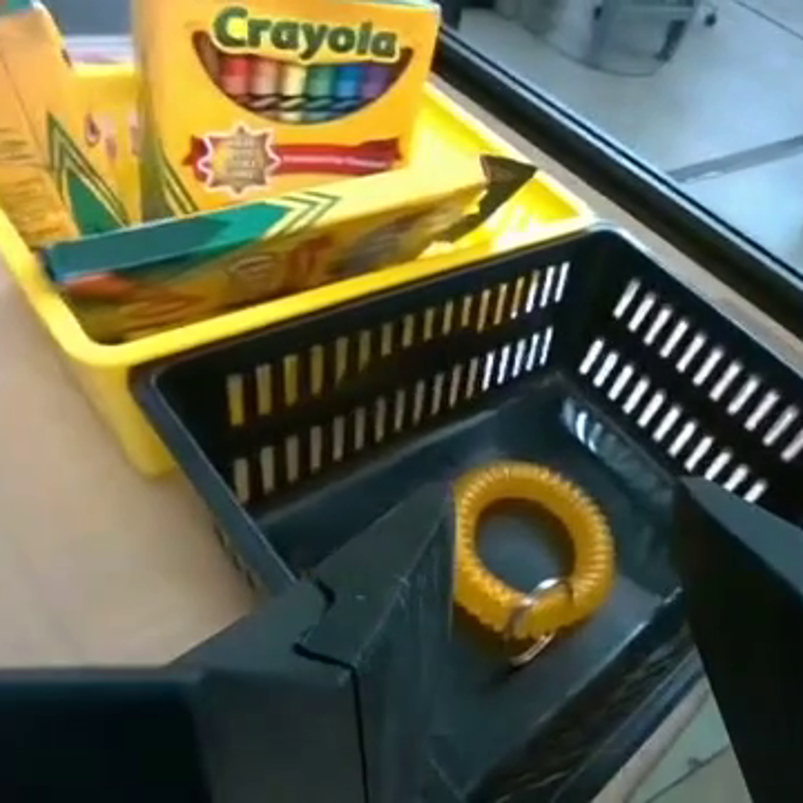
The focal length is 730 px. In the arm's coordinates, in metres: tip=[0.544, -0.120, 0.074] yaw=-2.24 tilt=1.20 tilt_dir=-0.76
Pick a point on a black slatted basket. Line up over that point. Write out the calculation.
Black slatted basket: pixel (471, 369)
Spot straight below the gripper: (478, 735)
Gap right in the image ≈ -0.011 m
Gap up in the image ≈ 0.097 m
Image right, in the arm's axes = (cos(yaw), sin(yaw)) = (cos(-2.24), sin(-2.24)) = (-0.620, -0.784)
Image up, in the arm's axes = (-sin(yaw), cos(yaw)) = (0.784, -0.620)
Move = gap right × image right + gap up × image up = -0.011 × (-0.620, -0.784) + 0.097 × (0.784, -0.620) = (0.083, -0.052) m
Goal = tip + move = (0.544, -0.120) + (0.083, -0.052) = (0.627, -0.172) m
Length of the move = √(0.083² + (-0.052)²) = 0.098 m
Lined up before moving (within 0.02 m)? 0.098 ≥ 0.02, so no
